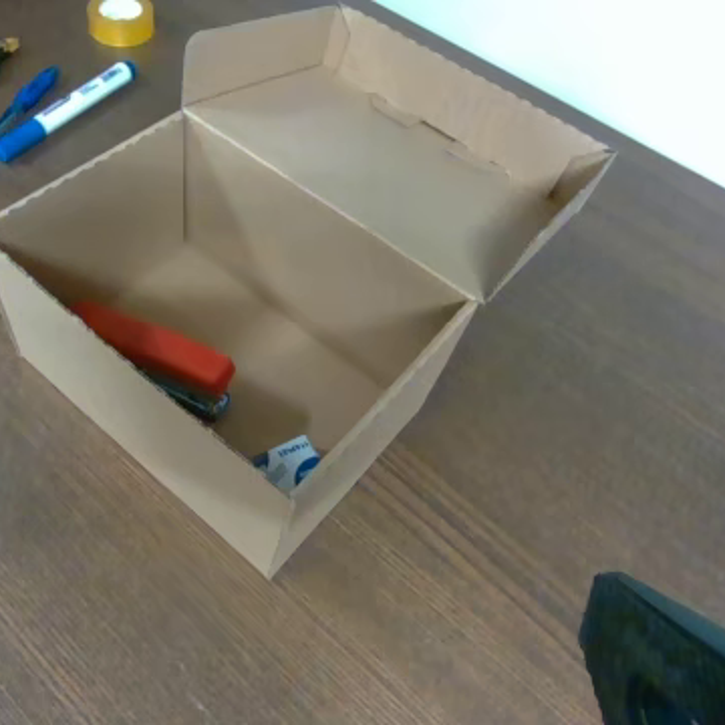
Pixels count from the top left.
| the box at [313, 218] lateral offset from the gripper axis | 1.9 centimetres to the right |
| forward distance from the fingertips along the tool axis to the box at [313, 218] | 27.2 centimetres |
